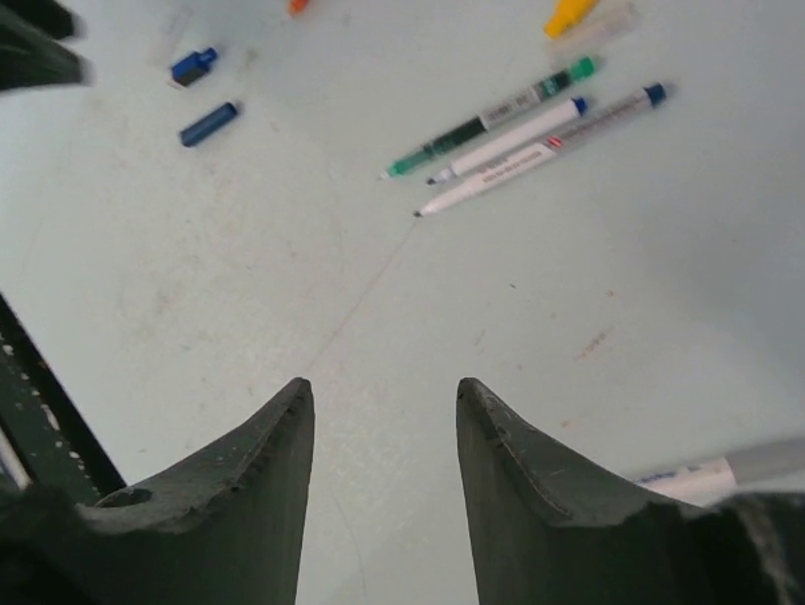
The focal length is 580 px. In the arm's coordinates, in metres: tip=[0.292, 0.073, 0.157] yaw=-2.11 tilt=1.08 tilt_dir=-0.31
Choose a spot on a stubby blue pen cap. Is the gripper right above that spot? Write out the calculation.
Stubby blue pen cap: pixel (221, 117)
Where the gripper would land: (507, 397)
Offset right in the image ≈ -0.175 m
Offset up in the image ≈ 0.182 m
Image right, in the arm's axes = (cos(yaw), sin(yaw)) = (cos(-2.11), sin(-2.11)) = (-0.513, -0.858)
Image up, in the arm's axes = (-sin(yaw), cos(yaw)) = (0.858, -0.513)
Move = offset right · image right + offset up · image up = -0.175 · (-0.513, -0.858) + 0.182 · (0.858, -0.513) = (0.246, 0.057) m
New position = tip + move = (0.292, 0.073) + (0.246, 0.057) = (0.538, 0.130) m
Distance to move = √(0.246² + 0.057²) = 0.253 m
Lined up (within 0.02 m)? 0.253 ≥ 0.02, so no
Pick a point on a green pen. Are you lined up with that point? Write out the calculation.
Green pen: pixel (552, 86)
Where the gripper would land: (507, 397)
Offset right in the image ≈ 0.032 m
Offset up in the image ≈ 0.152 m
Image right, in the arm's axes = (cos(yaw), sin(yaw)) = (cos(-2.11), sin(-2.11)) = (-0.513, -0.858)
Image up, in the arm's axes = (-sin(yaw), cos(yaw)) = (0.858, -0.513)
Move = offset right · image right + offset up · image up = 0.032 · (-0.513, -0.858) + 0.152 · (0.858, -0.513) = (0.114, -0.105) m
New position = tip + move = (0.292, 0.073) + (0.114, -0.105) = (0.406, -0.032) m
Distance to move = √(0.114² + (-0.105)²) = 0.155 m
Lined up (within 0.02 m)? 0.155 ≥ 0.02, so no
